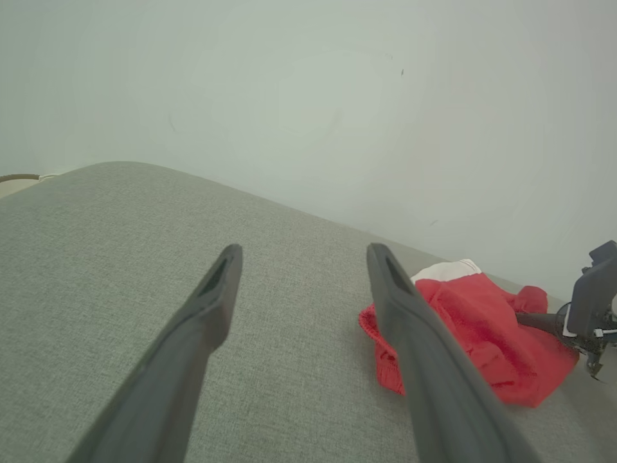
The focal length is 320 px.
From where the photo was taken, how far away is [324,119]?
60.4 centimetres

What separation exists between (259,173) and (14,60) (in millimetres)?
547

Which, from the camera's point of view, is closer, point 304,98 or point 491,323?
point 491,323

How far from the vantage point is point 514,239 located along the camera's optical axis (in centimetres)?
67.0

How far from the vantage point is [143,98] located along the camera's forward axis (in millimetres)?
616

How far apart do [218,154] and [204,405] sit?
0.545 m

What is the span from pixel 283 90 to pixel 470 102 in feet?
1.110

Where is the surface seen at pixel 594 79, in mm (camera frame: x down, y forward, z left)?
(-262, 535, -491)

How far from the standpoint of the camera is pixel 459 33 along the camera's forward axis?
1.729 ft

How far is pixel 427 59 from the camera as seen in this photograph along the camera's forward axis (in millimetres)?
547

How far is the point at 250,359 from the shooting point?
0.744 feet

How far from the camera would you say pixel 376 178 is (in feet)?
2.108

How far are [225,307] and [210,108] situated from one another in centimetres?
61.5

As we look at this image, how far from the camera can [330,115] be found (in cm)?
59.9

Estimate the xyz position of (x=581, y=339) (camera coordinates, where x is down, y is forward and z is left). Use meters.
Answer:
(0.105, 0.297, -0.266)

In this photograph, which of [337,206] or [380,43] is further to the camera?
[337,206]

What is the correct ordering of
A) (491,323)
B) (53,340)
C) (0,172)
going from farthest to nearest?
(0,172)
(491,323)
(53,340)

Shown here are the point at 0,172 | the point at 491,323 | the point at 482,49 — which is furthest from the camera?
the point at 0,172

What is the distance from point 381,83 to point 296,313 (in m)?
0.469

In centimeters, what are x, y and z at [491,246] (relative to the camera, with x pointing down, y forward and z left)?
(3.3, 68.2, -39.7)

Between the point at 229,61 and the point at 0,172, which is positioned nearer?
the point at 229,61

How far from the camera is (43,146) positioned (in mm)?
682

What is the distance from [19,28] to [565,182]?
43.62 inches
